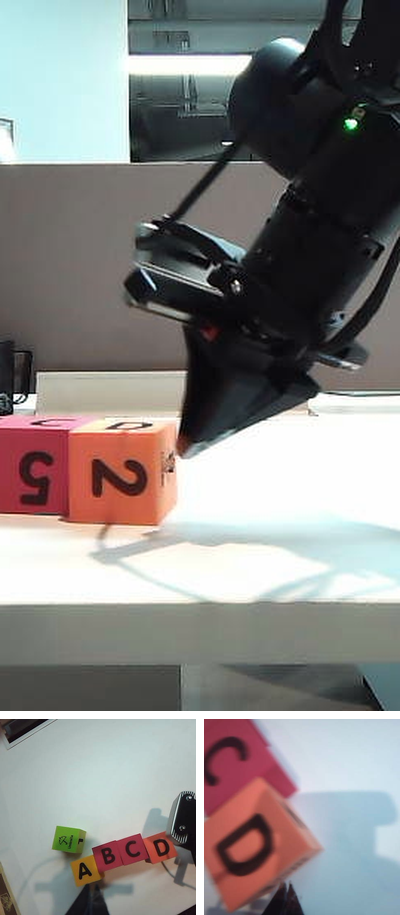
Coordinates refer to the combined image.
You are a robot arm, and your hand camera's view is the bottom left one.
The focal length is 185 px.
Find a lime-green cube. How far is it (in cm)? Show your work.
Position in the image: (69, 839)
Opposite edges: (54, 837), (84, 842)
Apparent size = √((84 - 54)² + (842 - 837)²) = 30 px
Actual size ≈ 6.7 cm
Depth = focal length × actual size / apparent size = 185 × 6.7 / 30 = 41.3 cm
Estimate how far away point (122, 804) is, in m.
0.431
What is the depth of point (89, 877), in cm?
36.2
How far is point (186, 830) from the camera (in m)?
0.246
